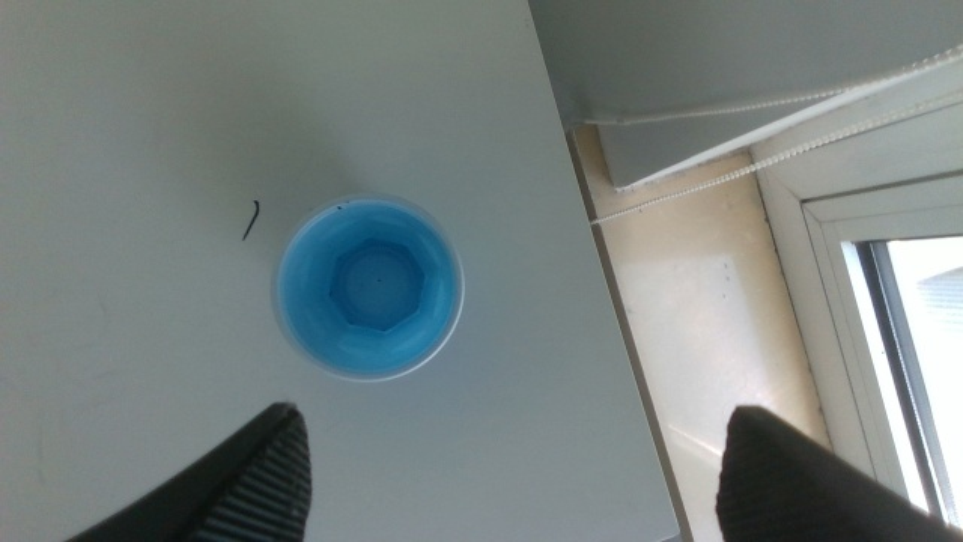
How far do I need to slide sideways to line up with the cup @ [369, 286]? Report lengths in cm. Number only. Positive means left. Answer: +6.2
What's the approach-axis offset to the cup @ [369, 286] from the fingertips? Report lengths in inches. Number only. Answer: 8.4
